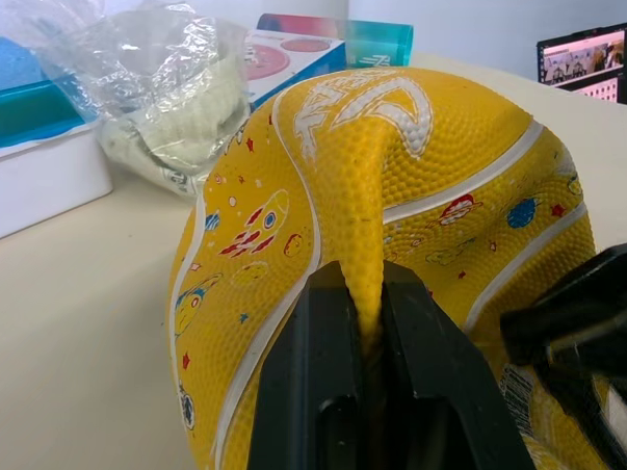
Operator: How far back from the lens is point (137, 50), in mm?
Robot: 298 mm
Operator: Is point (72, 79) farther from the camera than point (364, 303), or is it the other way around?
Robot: point (72, 79)
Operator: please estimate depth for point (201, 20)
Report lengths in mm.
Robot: 335 mm
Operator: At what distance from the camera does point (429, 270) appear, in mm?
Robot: 129 mm
